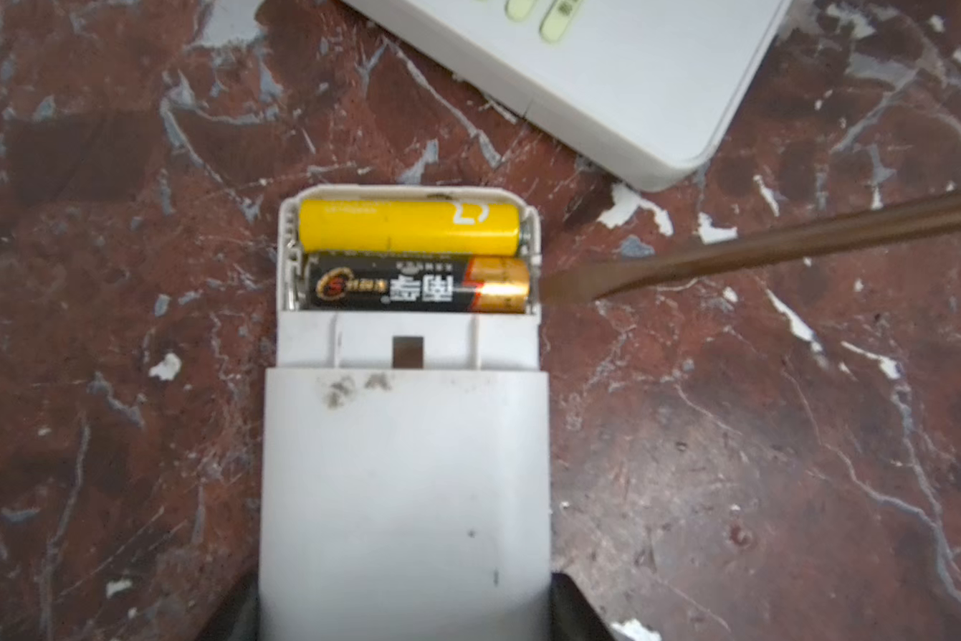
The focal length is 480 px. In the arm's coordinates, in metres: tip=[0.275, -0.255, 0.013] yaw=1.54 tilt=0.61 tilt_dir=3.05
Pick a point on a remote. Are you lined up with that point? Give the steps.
Remote: pixel (403, 498)
Where the gripper would land if it went straight down: (405, 609)
Gap right in the picture ≈ -0.002 m
Gap up in the picture ≈ 0.022 m
Picture right, in the arm's axes = (cos(yaw), sin(yaw)) = (cos(1.54), sin(1.54)) = (0.031, 1.000)
Picture up, in the arm's axes = (-sin(yaw), cos(yaw)) = (-1.000, 0.031)
Move = gap right × picture right + gap up × picture up = -0.002 × (0.031, 1.000) + 0.022 × (-1.000, 0.031) = (-0.022, -0.001) m
Target = tip + move = (0.275, -0.255) + (-0.022, -0.001) = (0.253, -0.256) m
Length of the move = √((-0.022)² + (-0.001)²) = 0.022 m
Lined up (within 0.02 m)? 0.022 ≥ 0.02, so no
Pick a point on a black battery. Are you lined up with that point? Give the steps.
Black battery: pixel (416, 285)
Where the gripper would land if it went straight down: (405, 609)
Gap right in the picture ≈ 0.001 m
Gap up in the picture ≈ 0.058 m
Picture right, in the arm's axes = (cos(yaw), sin(yaw)) = (cos(1.54), sin(1.54)) = (0.031, 1.000)
Picture up, in the arm's axes = (-sin(yaw), cos(yaw)) = (-1.000, 0.031)
Move = gap right × picture right + gap up × picture up = 0.001 × (0.031, 1.000) + 0.058 × (-1.000, 0.031) = (-0.058, 0.003) m
Target = tip + move = (0.275, -0.255) + (-0.058, 0.003) = (0.217, -0.252) m
Length of the move = √((-0.058)² + 0.003²) = 0.058 m
Lined up (within 0.02 m)? 0.058 ≥ 0.02, so no
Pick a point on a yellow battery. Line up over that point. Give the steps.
Yellow battery: pixel (411, 229)
Where the gripper would land if it went straight down: (405, 609)
Gap right in the picture ≈ 0.000 m
Gap up in the picture ≈ 0.068 m
Picture right, in the arm's axes = (cos(yaw), sin(yaw)) = (cos(1.54), sin(1.54)) = (0.031, 1.000)
Picture up, in the arm's axes = (-sin(yaw), cos(yaw)) = (-1.000, 0.031)
Move = gap right × picture right + gap up × picture up = 0.000 × (0.031, 1.000) + 0.068 × (-1.000, 0.031) = (-0.068, 0.002) m
Target = tip + move = (0.275, -0.255) + (-0.068, 0.002) = (0.207, -0.253) m
Length of the move = √((-0.068)² + 0.002²) = 0.068 m
Lined up before moving (within 0.02 m)? 0.068 ≥ 0.02, so no
